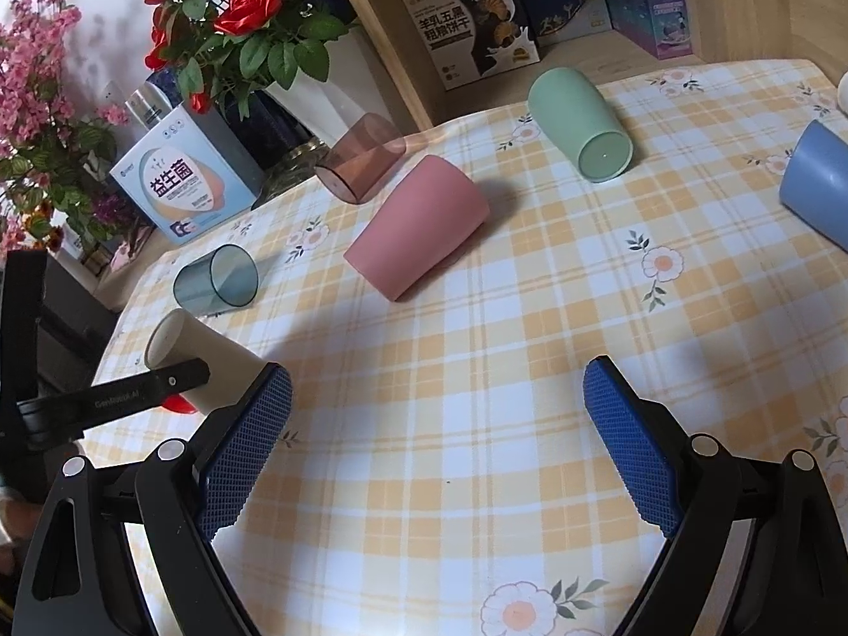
> If you removed whichever of the beige cup at (x=179, y=338) or the green cup at (x=569, y=108) is further right in the image, which would remain?
The beige cup
> Which way would a fan aimed from the green cup at (x=569, y=108) at the pink cup at (x=434, y=209) push the air, right or left as seen by the camera?
Left
> Suppose each object is pasted where the other one was. Is the beige cup at (x=179, y=338) now to the left or right of the pink cup at (x=434, y=209)?
Right
